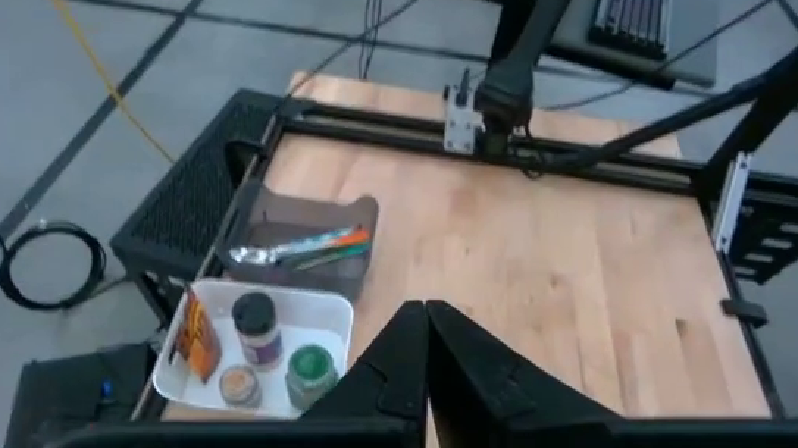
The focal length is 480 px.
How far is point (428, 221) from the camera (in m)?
0.737
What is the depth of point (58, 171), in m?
1.904
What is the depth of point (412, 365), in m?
0.073
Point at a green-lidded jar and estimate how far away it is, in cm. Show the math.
Position in the image: (310, 375)
Opposite edges: (288, 391), (329, 355)
Size in the image = sqrt((329 - 288)^2 + (391 - 355)^2) = 55 px
Actual size: about 5.8 cm
Distance from the camera = focal length * actual size / size in the image = 480 * 5.8 / 55 = 50.6 cm
